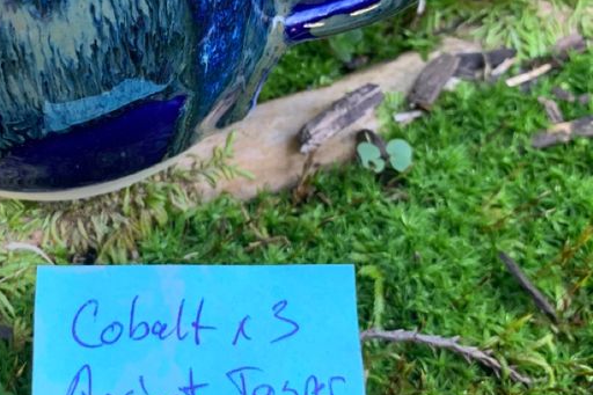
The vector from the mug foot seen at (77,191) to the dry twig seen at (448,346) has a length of 9.6 cm.
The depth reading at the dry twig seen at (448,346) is 31.9 cm.
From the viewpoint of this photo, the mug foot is 31.4 cm away.
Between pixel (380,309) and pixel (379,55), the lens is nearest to pixel (380,309).
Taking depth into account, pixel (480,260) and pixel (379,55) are 7.6 cm apart.
